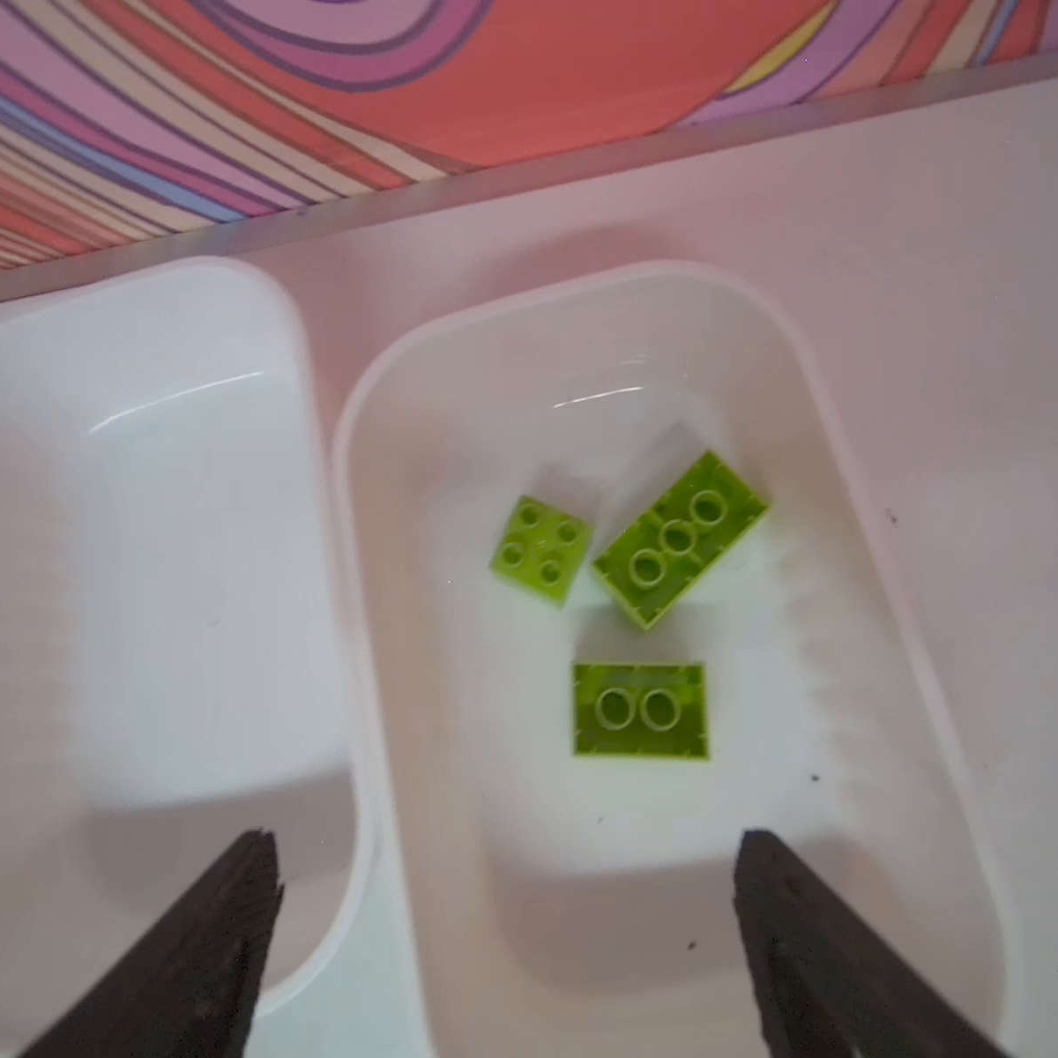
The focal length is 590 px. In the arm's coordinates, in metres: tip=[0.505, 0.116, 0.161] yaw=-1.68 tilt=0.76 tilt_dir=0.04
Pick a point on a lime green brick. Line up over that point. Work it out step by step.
Lime green brick: pixel (546, 538)
Where the gripper would land: (545, 770)
Offset right in the picture ≈ 0.004 m
Offset up in the picture ≈ 0.082 m
Picture right, in the arm's axes = (cos(yaw), sin(yaw)) = (cos(-1.68), sin(-1.68)) = (-0.109, -0.994)
Picture up, in the arm's axes = (-sin(yaw), cos(yaw)) = (0.994, -0.109)
Move = offset right × picture right + offset up × picture up = 0.004 × (-0.109, -0.994) + 0.082 × (0.994, -0.109) = (0.081, -0.013) m
New position = tip + move = (0.505, 0.116) + (0.081, -0.013) = (0.586, 0.103) m
Distance to move = √(0.081² + (-0.013)²) = 0.082 m
Lined up before moving (within 0.02 m)? 0.082 ≥ 0.02, so no
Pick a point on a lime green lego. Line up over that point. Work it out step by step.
Lime green lego: pixel (704, 512)
Where the gripper would land: (545, 770)
Offset right in the picture ≈ 0.067 m
Offset up in the picture ≈ 0.090 m
Picture right, in the arm's axes = (cos(yaw), sin(yaw)) = (cos(-1.68), sin(-1.68)) = (-0.109, -0.994)
Picture up, in the arm's axes = (-sin(yaw), cos(yaw)) = (0.994, -0.109)
Move = offset right × picture right + offset up × picture up = 0.067 × (-0.109, -0.994) + 0.090 × (0.994, -0.109) = (0.082, -0.076) m
New position = tip + move = (0.505, 0.116) + (0.082, -0.076) = (0.587, 0.040) m
Distance to move = √(0.082² + (-0.076)²) = 0.112 m
Lined up before moving (within 0.02 m)? 0.112 ≥ 0.02, so no
